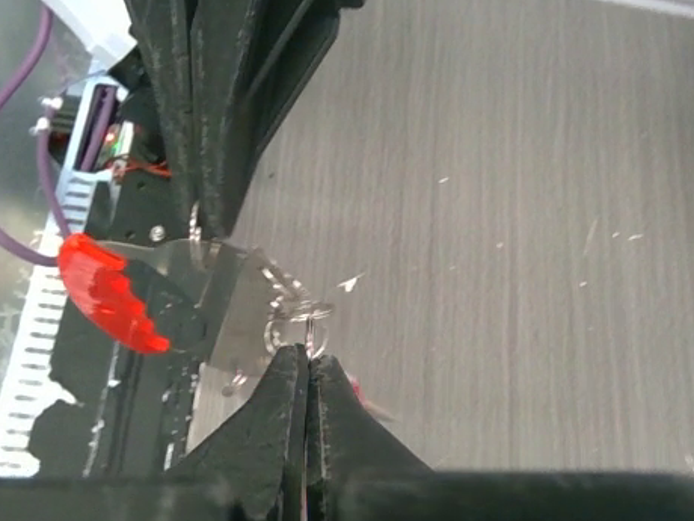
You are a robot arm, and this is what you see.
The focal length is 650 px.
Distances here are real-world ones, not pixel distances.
Kindly provide the distance between point [202, 92] and point [85, 357]. Reply in plain English.
The distance from point [202, 92] to point [85, 357] is 13.0 in.
Along the viewing direction, how far away is point [577, 396]? Reply in plain English.
Measured from the camera, point [577, 396] is 19.4 in away.
What's the camera depth reading for point [202, 92]? Reply in plain English.
From the viewpoint of this photo, point [202, 92] is 6.6 in away.
